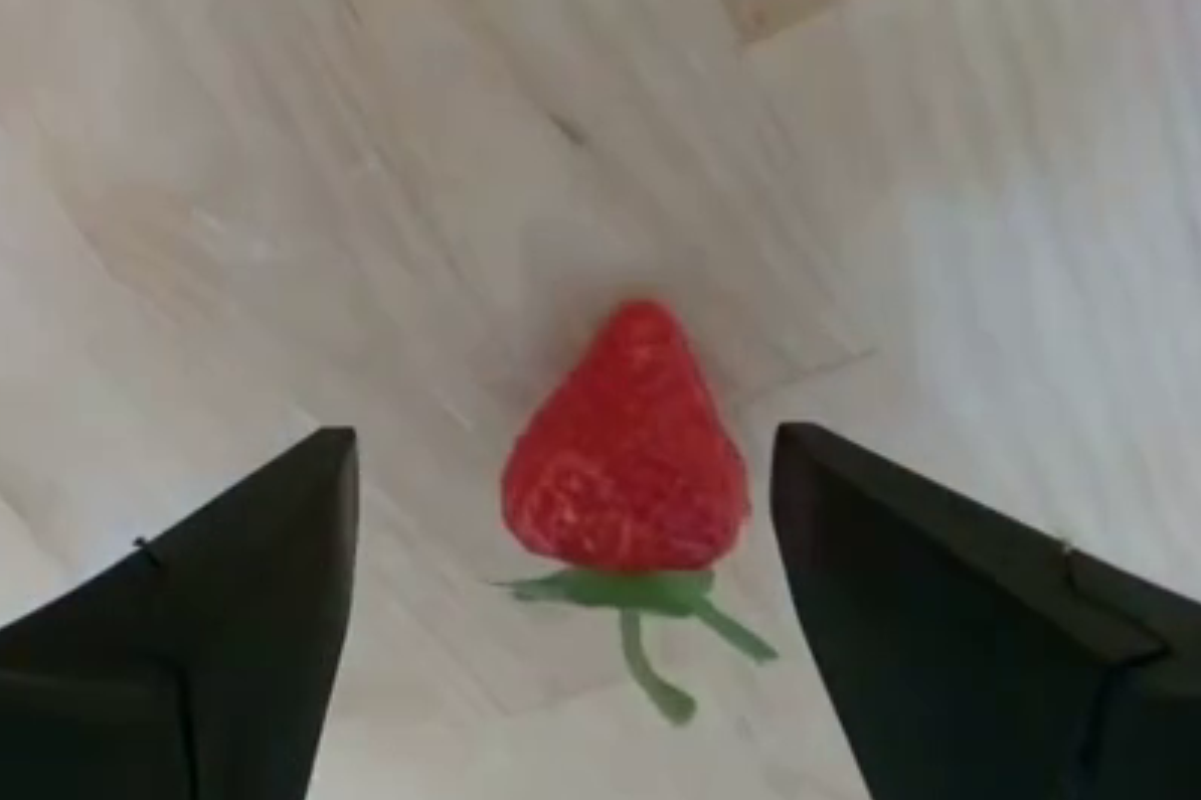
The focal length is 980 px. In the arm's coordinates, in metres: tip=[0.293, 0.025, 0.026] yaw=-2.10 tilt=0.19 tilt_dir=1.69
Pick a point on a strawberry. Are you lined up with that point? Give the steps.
Strawberry: pixel (623, 469)
Spot straight below the gripper: (577, 330)
Offset right in the picture ≈ 0.007 m
Offset up in the picture ≈ -0.012 m
Picture right, in the arm's axes = (cos(yaw), sin(yaw)) = (cos(-2.10), sin(-2.10)) = (-0.505, -0.863)
Picture up, in the arm's axes = (-sin(yaw), cos(yaw)) = (0.863, -0.505)
Move = offset right · picture right + offset up · picture up = 0.007 · (-0.505, -0.863) + (-0.012) · (0.863, -0.505) = (-0.014, 0.000) m
Target = tip + move = (0.293, 0.025) + (-0.014, 0.000) = (0.279, 0.025) m
Distance to move = √((-0.014)² + 0.000²) = 0.014 m
Lined up (within 0.02 m)? 0.014 < 0.02, so yes
